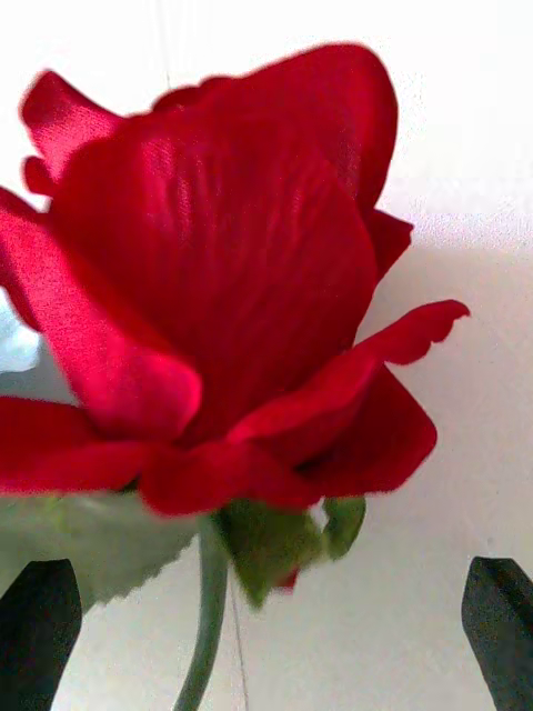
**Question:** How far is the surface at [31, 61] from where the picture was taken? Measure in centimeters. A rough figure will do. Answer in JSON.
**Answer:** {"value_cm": 13}

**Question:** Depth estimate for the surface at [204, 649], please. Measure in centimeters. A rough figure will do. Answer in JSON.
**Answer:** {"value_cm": 13}

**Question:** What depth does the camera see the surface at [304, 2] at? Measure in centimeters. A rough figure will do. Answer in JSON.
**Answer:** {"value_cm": 11}

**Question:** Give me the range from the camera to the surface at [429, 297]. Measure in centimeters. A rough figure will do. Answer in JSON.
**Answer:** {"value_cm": 11}

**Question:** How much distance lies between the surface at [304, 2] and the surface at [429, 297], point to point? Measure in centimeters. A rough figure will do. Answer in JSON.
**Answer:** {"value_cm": 8}

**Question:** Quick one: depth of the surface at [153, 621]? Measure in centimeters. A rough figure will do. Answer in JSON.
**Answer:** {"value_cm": 13}

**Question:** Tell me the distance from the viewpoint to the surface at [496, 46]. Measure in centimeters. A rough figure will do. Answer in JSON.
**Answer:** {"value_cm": 11}

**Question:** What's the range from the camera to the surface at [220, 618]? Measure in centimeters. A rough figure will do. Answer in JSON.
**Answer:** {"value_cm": 13}

